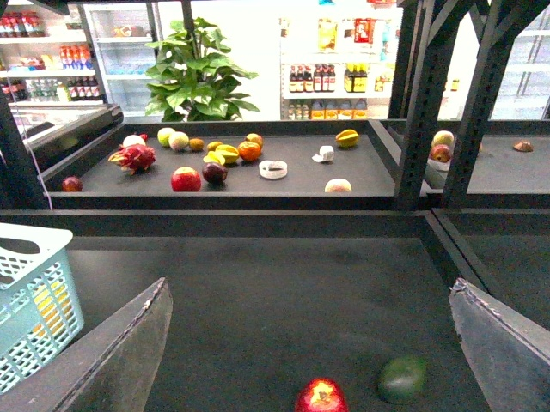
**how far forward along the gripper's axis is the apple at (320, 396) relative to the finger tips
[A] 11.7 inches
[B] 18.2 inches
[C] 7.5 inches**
C

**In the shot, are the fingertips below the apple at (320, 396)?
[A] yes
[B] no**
B

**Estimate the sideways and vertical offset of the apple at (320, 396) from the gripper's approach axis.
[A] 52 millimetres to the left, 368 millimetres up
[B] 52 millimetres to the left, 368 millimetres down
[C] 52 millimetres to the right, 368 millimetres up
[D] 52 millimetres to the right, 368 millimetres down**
D

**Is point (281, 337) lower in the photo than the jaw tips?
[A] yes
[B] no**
A

